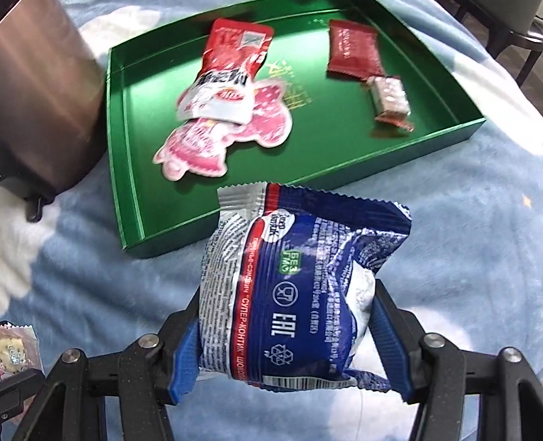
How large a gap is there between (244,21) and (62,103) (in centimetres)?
20.5

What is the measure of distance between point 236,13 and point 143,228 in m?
0.232

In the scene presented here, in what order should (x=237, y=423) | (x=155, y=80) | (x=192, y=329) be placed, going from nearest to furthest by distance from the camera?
(x=192, y=329) → (x=237, y=423) → (x=155, y=80)

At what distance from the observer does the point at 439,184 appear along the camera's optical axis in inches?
7.47

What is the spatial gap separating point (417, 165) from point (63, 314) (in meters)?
0.295

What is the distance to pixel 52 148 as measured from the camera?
0.166m

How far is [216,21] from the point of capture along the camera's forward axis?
0.775ft

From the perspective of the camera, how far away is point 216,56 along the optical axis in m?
0.228

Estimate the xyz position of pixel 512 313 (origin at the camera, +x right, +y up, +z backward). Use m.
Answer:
(0.191, -0.078, -0.158)

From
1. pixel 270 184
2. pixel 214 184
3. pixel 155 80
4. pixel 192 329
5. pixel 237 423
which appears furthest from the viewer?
pixel 155 80

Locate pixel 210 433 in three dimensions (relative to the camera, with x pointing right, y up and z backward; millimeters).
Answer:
(-40, -133, -138)

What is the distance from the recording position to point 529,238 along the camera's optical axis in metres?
0.174

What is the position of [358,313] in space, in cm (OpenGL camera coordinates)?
(2.9, -3.2, -8.9)

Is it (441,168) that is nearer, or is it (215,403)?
(215,403)

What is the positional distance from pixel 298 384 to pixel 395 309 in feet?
0.136

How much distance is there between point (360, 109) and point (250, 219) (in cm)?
16.4

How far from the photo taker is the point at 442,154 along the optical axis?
200 millimetres

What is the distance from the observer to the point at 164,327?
85 millimetres

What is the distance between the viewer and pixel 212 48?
238 mm

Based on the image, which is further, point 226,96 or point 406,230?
point 226,96

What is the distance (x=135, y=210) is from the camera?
188 millimetres

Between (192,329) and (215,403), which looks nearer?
(192,329)

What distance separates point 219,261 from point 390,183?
0.147 meters
